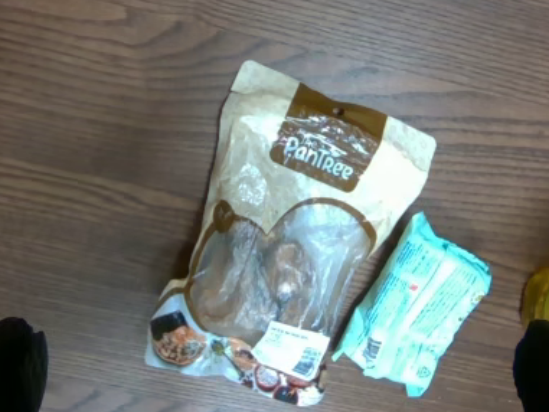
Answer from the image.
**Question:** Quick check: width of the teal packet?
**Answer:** ~7.1 centimetres.

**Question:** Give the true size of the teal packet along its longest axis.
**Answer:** ~11.6 centimetres.

